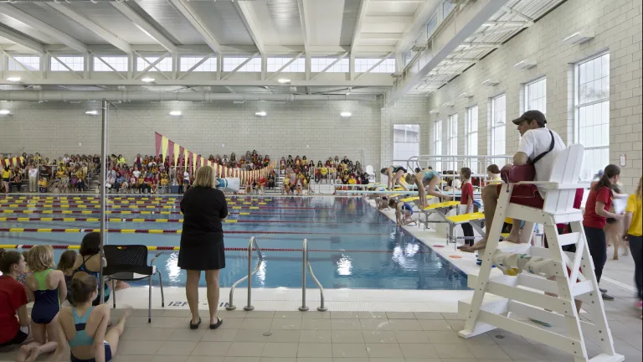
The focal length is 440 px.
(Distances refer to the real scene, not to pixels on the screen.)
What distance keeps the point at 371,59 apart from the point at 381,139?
535 cm

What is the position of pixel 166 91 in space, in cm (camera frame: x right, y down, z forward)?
(-745, -428, 2116)

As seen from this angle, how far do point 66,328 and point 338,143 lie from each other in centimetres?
2098

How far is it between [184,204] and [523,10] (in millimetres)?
11269

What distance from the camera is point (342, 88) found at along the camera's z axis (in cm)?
2033

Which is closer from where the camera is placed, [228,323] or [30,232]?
[228,323]

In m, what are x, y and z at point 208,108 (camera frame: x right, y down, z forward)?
(-5.89, -3.79, 23.08)

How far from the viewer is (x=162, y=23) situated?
1554cm

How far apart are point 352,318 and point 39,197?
57.5 ft

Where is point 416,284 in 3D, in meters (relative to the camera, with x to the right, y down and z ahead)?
(1.15, 1.25, 5.33)

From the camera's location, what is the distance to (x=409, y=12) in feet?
46.4

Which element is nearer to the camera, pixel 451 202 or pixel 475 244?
pixel 475 244

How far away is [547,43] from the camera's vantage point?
1151 cm

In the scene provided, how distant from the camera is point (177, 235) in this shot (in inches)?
356

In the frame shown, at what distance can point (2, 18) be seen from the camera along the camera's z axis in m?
14.9

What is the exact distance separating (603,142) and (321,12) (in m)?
8.84

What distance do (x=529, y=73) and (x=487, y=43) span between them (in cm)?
221

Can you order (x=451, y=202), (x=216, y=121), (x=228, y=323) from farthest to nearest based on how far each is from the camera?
(x=216, y=121) → (x=451, y=202) → (x=228, y=323)

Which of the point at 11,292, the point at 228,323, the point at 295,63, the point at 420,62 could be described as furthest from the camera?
the point at 295,63

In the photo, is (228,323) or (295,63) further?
(295,63)

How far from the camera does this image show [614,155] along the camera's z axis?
28.8ft

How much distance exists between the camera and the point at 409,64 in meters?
14.9

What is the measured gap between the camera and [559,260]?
8.89 ft
